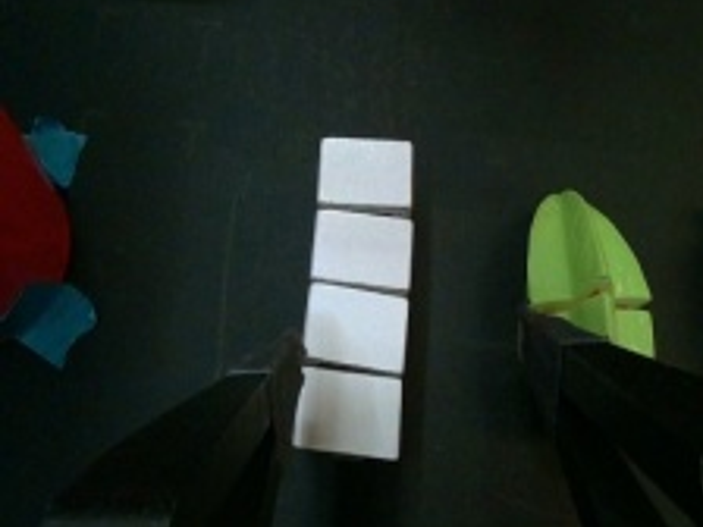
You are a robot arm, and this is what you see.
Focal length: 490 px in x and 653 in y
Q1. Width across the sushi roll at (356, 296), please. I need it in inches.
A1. approximately 1.3 in

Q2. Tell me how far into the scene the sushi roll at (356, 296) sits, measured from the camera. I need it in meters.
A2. approximately 0.170 m

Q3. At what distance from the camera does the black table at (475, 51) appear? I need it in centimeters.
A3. approximately 22.4 cm

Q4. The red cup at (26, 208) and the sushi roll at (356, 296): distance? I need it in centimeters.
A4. approximately 11.0 cm

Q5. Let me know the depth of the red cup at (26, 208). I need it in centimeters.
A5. approximately 15.9 cm

